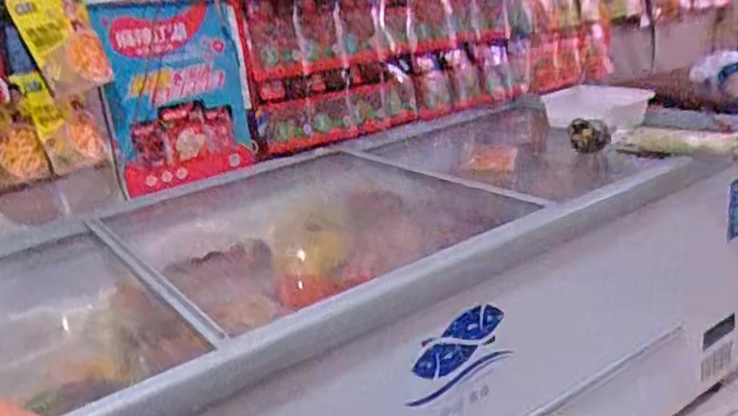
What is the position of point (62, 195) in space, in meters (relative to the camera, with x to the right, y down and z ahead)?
(-0.757, -0.031, 1.670)

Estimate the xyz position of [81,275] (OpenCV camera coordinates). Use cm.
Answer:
(-70.0, 16.6, 164.4)

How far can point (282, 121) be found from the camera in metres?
2.059

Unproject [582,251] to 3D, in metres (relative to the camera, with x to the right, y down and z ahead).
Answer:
(0.473, 0.096, 1.469)

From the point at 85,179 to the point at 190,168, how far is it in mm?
345

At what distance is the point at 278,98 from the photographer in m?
2.021

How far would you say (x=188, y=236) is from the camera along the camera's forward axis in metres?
1.840

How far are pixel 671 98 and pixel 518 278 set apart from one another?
1310 millimetres

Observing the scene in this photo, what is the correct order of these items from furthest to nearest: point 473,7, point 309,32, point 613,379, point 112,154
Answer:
1. point 473,7
2. point 309,32
3. point 112,154
4. point 613,379

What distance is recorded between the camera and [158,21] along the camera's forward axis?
1.802 metres

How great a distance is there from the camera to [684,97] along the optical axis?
2267mm

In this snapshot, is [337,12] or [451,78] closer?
[337,12]

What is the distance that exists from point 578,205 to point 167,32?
45.81 inches

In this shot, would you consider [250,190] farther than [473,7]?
No

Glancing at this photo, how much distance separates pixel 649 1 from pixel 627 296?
1173 mm

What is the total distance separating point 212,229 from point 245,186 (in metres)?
0.190

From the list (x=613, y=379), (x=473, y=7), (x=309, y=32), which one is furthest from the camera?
(x=473, y=7)

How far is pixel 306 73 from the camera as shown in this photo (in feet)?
6.779

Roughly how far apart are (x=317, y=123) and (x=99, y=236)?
0.757 meters

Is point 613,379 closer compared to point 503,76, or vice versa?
point 613,379

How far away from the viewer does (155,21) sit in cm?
180.0

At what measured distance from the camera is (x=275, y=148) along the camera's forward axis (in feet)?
6.947

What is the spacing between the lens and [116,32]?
1.783 metres
